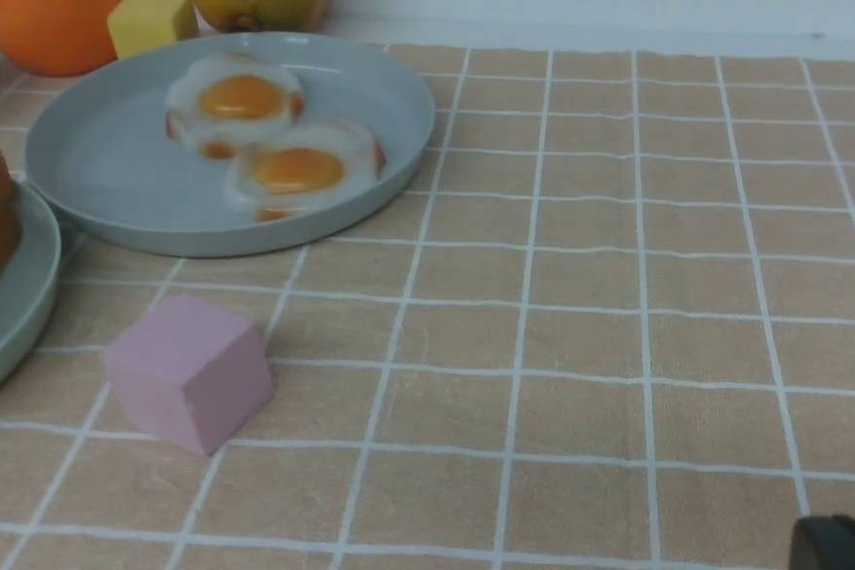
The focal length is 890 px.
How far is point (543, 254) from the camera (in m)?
0.378
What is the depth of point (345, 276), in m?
0.367
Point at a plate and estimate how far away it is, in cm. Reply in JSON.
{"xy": [110, 169], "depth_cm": 41.9}
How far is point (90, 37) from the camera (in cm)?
47.8
